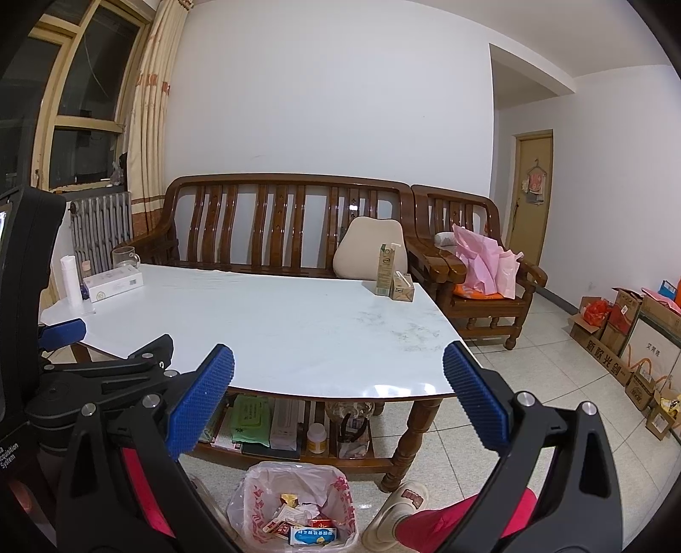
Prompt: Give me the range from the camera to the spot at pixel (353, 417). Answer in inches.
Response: 22.7 in.

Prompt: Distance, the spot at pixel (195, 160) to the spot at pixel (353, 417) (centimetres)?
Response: 174.6 cm.

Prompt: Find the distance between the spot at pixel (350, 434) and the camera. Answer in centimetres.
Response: 55.2 cm.

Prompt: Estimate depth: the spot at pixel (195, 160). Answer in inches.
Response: 57.3 in.

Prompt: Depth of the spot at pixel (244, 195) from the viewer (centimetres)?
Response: 154.8 cm.

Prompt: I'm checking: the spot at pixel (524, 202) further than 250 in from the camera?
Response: No.

